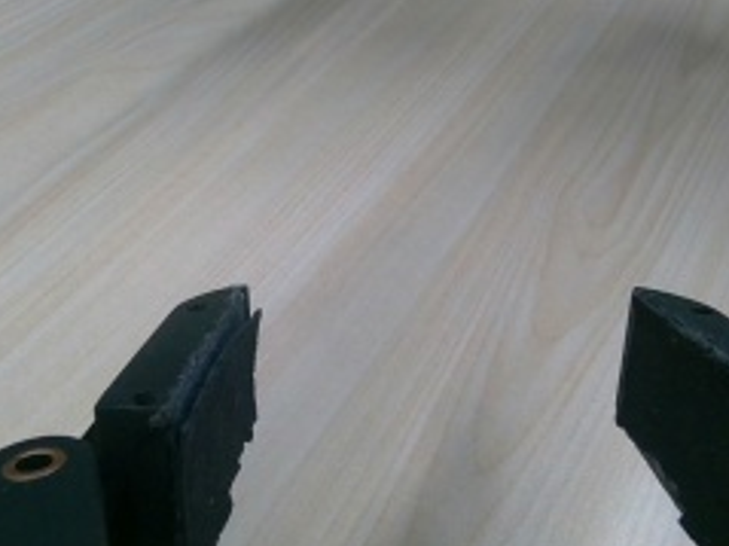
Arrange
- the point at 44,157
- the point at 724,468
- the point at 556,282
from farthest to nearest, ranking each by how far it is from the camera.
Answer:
1. the point at 44,157
2. the point at 556,282
3. the point at 724,468

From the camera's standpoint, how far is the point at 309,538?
15.0 centimetres

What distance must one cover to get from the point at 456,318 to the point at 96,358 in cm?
9.8

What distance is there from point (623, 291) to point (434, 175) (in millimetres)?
72

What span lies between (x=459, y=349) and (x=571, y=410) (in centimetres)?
3.4

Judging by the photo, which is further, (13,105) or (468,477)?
(13,105)

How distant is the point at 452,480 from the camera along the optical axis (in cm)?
16.0

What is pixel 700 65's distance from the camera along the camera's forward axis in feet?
0.898

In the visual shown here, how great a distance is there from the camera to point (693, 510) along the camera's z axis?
8.2cm

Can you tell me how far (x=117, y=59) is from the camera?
0.835 feet

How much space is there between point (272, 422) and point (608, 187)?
139 millimetres

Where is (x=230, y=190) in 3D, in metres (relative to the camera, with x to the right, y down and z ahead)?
(-0.043, -0.026, 0.216)

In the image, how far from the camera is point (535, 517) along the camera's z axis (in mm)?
155

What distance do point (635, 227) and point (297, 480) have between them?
0.136 m

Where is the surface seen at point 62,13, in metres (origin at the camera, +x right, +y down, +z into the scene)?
(-0.121, -0.104, 0.271)

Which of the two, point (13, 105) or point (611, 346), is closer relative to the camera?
point (611, 346)

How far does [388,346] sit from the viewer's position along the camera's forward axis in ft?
0.599

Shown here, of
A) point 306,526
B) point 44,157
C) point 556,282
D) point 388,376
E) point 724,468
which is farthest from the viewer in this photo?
point 44,157

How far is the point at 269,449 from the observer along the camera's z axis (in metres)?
0.162

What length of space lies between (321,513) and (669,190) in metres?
0.161

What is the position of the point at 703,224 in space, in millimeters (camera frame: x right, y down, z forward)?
(112, -16, 217)

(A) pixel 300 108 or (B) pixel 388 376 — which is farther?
(A) pixel 300 108

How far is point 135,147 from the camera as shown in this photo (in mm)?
225
